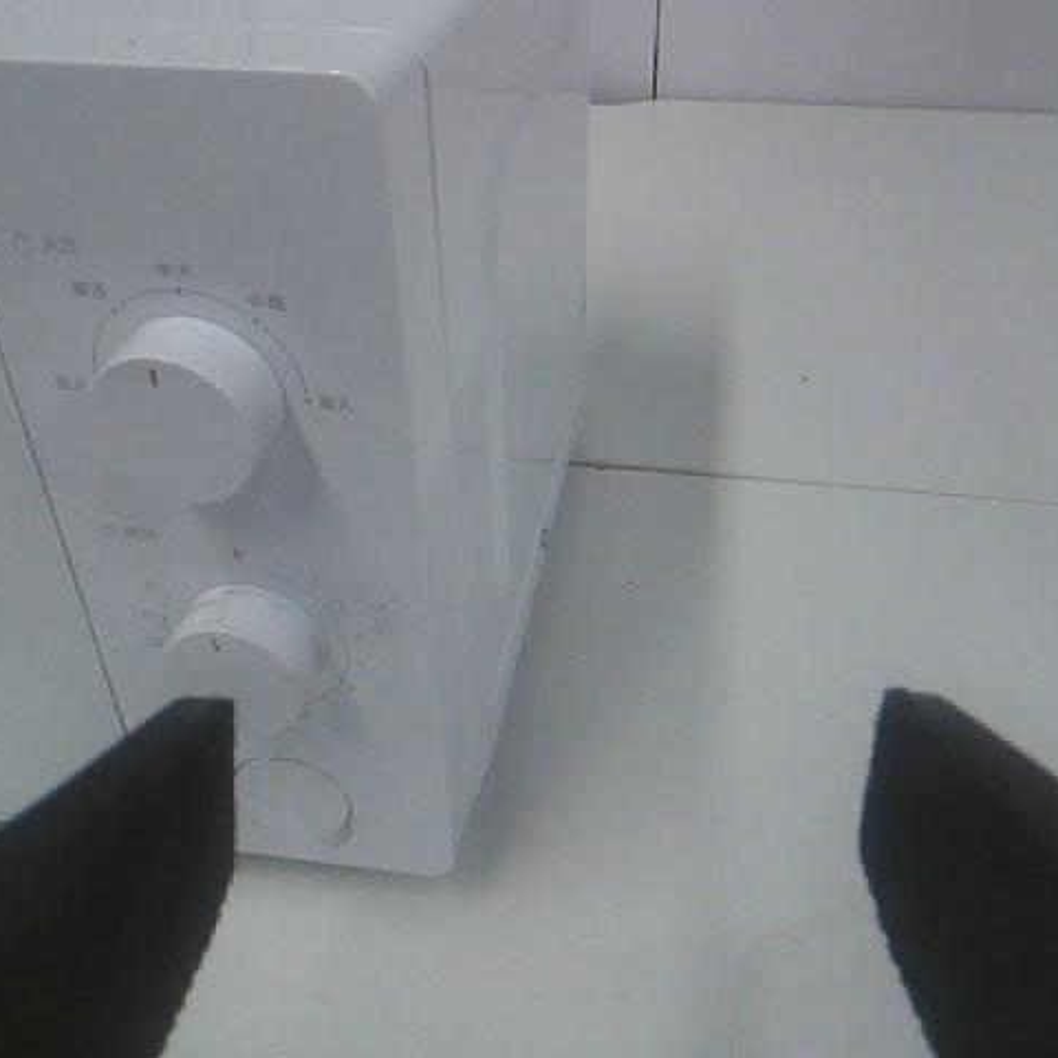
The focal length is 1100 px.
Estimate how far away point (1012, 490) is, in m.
0.520
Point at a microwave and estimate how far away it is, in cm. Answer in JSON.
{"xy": [214, 281], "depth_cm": 22.6}
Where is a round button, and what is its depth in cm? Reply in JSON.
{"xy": [289, 799], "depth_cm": 31.8}
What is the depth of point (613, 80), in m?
0.989
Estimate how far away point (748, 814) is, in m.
0.371
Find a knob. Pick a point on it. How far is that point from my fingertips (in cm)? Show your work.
Where the fingertips would meet: pixel (552, 773), depth ~ 12.0 cm
Knob: pixel (186, 402), depth ~ 22.4 cm
Forward = object depth - fingertip depth = 22.4 - 12.0 = 10.4 cm
Right of the fingertips ~ -7.4 cm
Down from the fingertips ~ -4.8 cm
Straight-line distance = sqrt(forward**2 + right**2 + down**2) = sqrt(10.4**2 + (-7.4)**2 + (-4.8)**2) = 13.6 cm
